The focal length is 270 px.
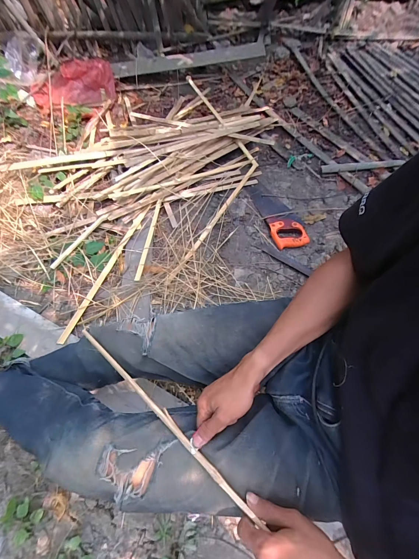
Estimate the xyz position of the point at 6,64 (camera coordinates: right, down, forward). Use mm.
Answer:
(-909, -959, 1194)

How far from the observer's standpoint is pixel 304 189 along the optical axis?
3.385ft

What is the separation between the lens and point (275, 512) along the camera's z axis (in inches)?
13.72

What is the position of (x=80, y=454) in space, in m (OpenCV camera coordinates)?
(-0.190, 0.258, 0.392)

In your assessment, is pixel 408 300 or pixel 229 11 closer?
pixel 408 300

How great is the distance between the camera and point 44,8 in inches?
46.94

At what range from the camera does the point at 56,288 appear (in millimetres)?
874

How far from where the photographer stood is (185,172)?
1.05 metres

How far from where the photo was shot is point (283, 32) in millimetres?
1459

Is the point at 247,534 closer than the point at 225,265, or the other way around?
the point at 247,534

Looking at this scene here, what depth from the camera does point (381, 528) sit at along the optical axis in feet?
1.05

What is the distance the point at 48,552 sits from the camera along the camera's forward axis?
57.7cm

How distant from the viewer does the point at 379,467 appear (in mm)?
317

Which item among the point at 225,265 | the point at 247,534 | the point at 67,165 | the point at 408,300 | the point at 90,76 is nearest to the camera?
the point at 408,300

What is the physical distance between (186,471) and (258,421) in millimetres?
131

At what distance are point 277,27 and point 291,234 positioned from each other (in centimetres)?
132.1

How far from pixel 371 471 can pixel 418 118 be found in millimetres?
1476

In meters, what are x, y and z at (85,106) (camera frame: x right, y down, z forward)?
(-0.561, -0.784, 1.210)

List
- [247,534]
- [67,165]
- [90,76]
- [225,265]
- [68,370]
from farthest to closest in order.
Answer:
[90,76], [67,165], [225,265], [68,370], [247,534]

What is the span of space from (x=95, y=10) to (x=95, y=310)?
1371mm

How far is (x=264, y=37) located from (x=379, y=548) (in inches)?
74.09

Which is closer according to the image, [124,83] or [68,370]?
[68,370]

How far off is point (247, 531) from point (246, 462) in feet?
0.24
